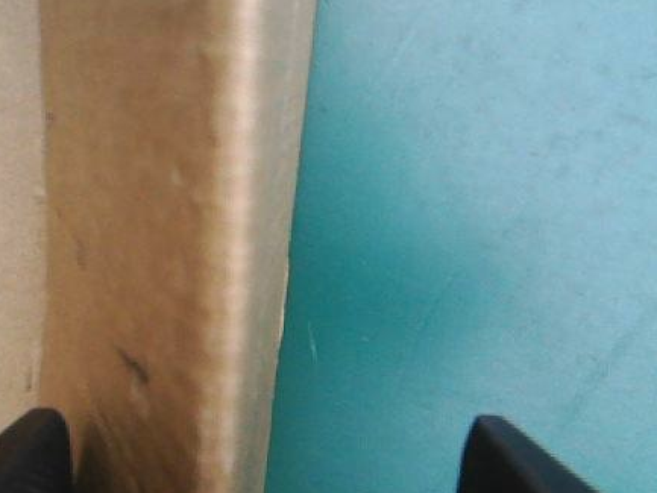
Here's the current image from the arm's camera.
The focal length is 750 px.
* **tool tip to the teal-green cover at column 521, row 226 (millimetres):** 84
